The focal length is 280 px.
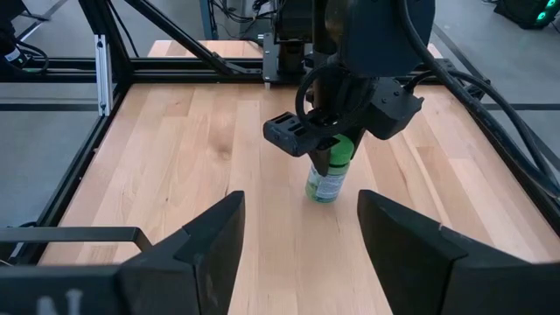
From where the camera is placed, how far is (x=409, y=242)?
0.236 feet

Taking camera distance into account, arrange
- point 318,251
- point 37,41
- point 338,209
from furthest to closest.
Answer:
point 37,41 > point 338,209 > point 318,251

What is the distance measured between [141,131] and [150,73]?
0.545 feet

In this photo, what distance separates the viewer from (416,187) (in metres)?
0.456

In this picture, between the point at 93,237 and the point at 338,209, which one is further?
the point at 338,209

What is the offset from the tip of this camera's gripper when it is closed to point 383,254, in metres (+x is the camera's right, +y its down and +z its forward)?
(0.022, 0.012, -0.022)

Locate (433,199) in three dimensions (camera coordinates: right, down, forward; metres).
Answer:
(0.241, 0.066, 0.442)

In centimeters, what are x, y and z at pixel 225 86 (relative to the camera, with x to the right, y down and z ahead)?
(-12.1, -15.6, 62.2)

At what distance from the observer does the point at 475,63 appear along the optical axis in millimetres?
2596

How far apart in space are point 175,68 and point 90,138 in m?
0.243

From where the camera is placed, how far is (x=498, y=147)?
510 mm

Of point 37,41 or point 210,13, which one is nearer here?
point 210,13

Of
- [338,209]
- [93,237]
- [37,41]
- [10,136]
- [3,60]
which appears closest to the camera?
[93,237]

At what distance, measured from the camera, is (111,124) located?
538mm

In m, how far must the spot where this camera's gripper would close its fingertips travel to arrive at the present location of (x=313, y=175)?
0.288

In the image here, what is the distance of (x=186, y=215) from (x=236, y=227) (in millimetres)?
352

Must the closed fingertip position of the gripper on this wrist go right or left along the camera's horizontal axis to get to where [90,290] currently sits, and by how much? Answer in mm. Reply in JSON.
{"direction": "left", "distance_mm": 35}

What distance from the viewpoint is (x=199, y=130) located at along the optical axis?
0.530 meters

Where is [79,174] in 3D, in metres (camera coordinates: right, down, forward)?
(-0.329, 0.029, 0.457)

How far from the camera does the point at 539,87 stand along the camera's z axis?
2.364 metres

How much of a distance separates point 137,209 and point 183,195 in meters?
0.067

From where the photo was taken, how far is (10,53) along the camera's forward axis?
1.901 ft

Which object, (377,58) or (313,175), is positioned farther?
(313,175)

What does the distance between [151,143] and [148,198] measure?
118mm

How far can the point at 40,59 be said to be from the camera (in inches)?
24.51

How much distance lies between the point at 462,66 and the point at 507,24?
125.3 cm

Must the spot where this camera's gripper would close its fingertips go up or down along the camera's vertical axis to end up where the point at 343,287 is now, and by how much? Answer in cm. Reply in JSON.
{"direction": "down", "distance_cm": 14.5}
